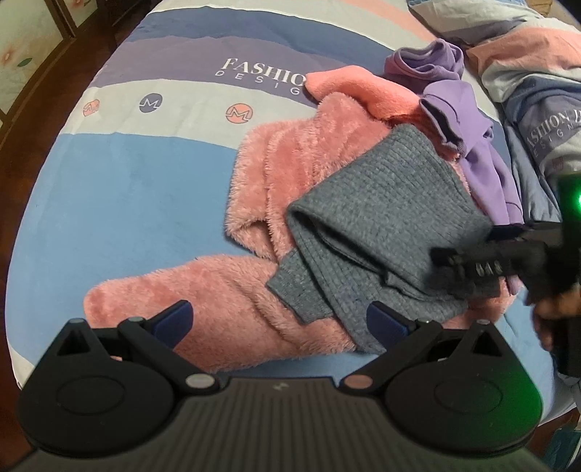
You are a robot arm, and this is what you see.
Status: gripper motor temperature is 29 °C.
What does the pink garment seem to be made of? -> It seems to be made of soft, fluffy fleece.
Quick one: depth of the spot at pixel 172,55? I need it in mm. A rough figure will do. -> Maybe 389 mm.
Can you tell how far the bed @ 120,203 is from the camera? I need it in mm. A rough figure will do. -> Around 313 mm.
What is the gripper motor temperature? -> The gripper motor temperature is 29 °C.
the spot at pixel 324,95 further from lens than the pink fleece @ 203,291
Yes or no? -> yes
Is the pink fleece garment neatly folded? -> No, it is lying loosely spread out and crumpled.
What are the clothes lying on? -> A bed with a striped sheet
